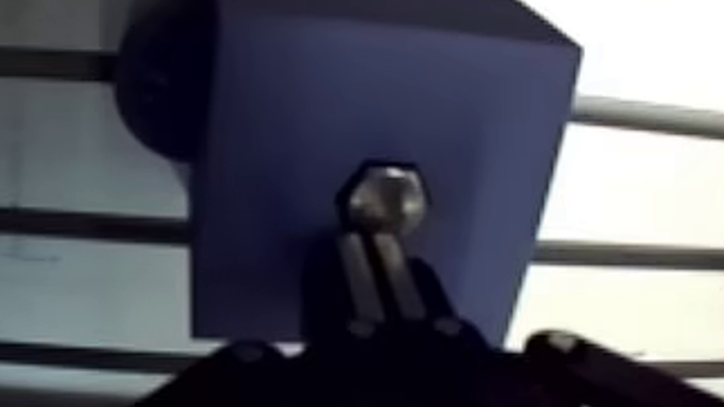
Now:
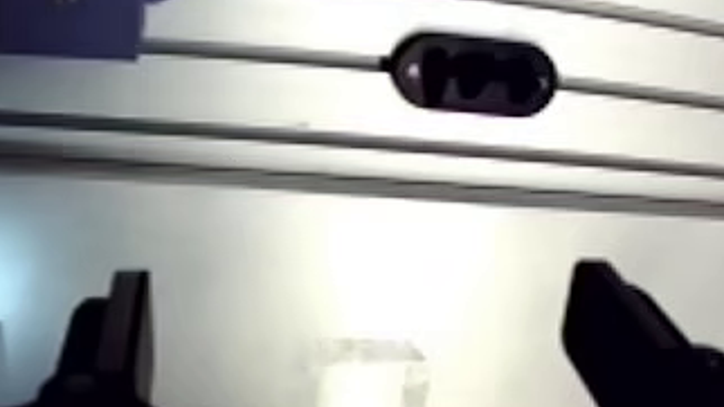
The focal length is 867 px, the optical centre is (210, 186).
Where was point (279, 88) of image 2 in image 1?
[620, 306]
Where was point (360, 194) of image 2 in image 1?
out of view
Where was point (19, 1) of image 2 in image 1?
[269, 231]
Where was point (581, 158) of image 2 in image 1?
out of view
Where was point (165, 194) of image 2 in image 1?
out of view
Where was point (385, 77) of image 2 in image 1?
out of view
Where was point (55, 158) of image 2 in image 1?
out of view
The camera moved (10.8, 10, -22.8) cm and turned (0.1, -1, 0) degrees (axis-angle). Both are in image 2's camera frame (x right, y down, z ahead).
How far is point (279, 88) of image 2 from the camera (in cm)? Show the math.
In image 1: (620, 306)
Lens distortion: too large to triangulate
Depth ~ 50.4 cm
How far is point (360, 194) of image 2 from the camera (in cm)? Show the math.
In image 1: out of view, so can't triangulate
Depth ~ 52.4 cm
